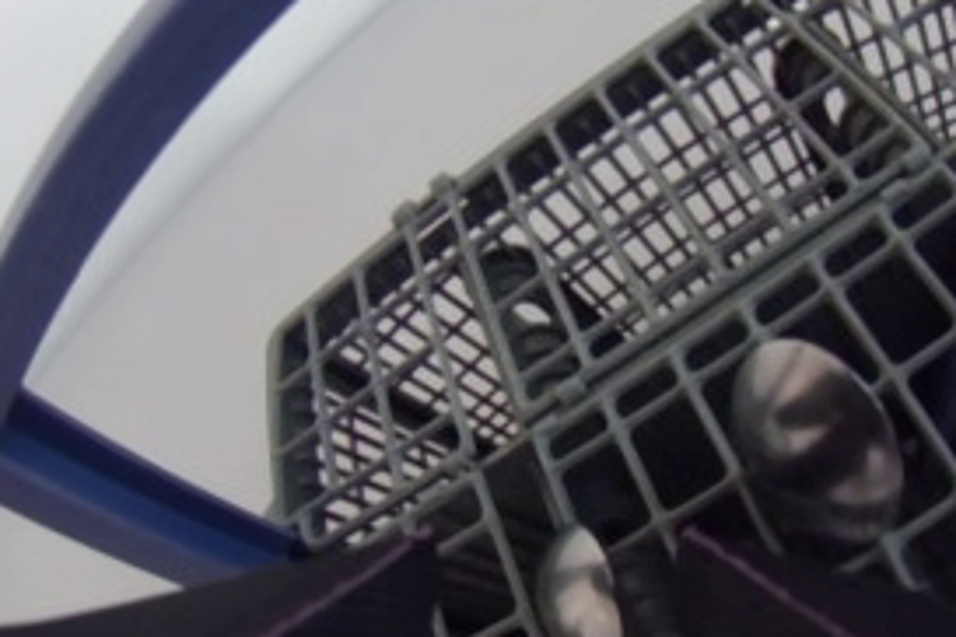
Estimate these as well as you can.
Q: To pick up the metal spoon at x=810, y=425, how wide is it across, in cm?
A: 1.9 centimetres
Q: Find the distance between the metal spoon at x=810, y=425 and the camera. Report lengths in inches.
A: 3.9 inches
